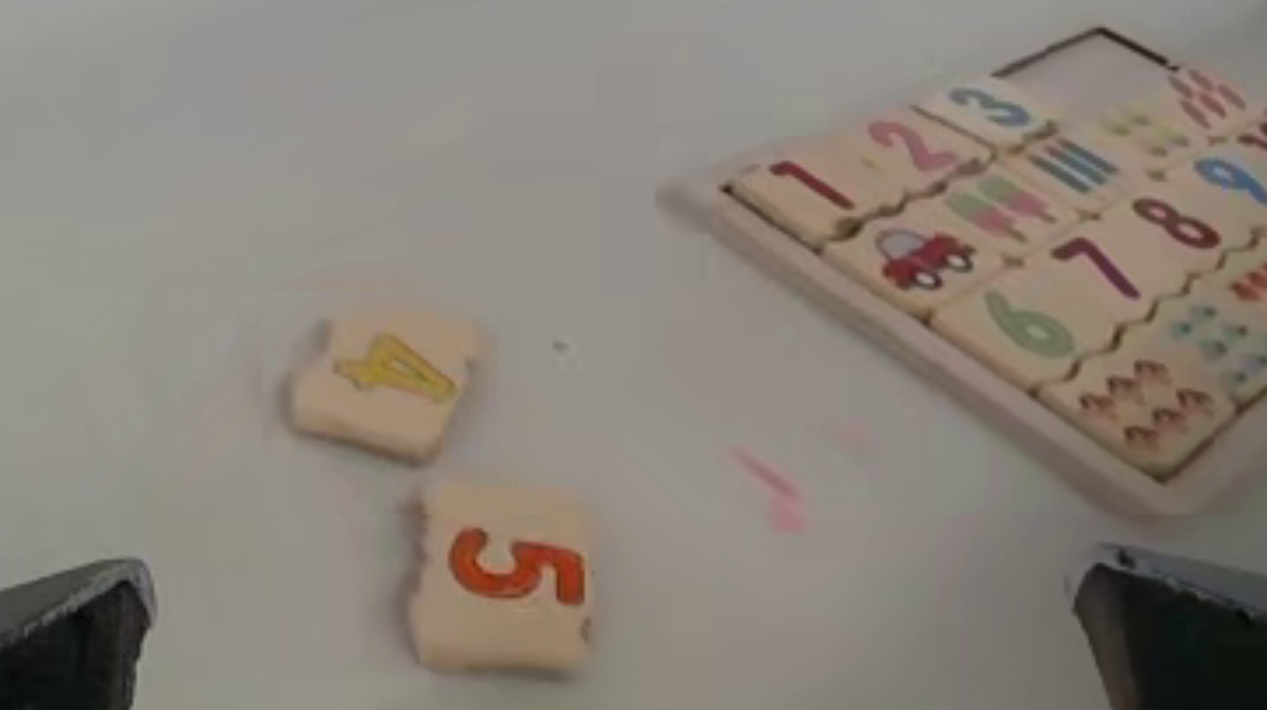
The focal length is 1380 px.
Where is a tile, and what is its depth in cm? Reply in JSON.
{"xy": [505, 554], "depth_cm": 21.8}
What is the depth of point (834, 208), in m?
0.31
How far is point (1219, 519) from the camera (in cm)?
26.0
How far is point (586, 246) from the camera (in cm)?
29.2
